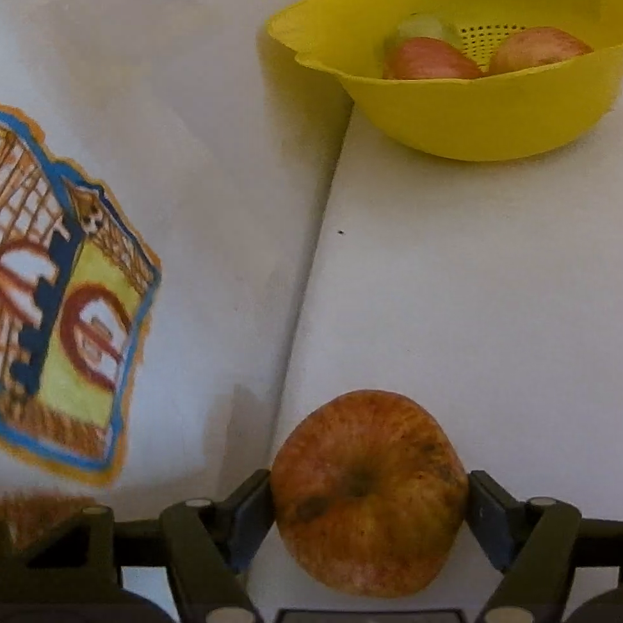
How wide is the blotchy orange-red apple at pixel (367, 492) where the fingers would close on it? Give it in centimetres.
5.8 cm or so.

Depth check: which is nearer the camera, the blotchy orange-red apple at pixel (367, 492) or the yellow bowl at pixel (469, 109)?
The blotchy orange-red apple is in front.

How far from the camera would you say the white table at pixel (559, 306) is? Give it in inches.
That's 7.9 in.

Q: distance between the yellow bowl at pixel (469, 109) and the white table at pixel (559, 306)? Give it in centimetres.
The distance is about 10.4 cm.

